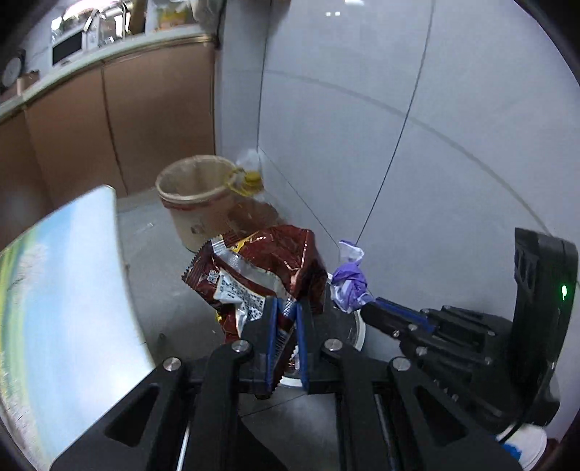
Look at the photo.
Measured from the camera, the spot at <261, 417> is 44 centimeters away.
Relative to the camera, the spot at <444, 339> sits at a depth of 14 centimeters.
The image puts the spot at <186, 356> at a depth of 53 centimeters.
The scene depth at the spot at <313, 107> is 41 centimeters.
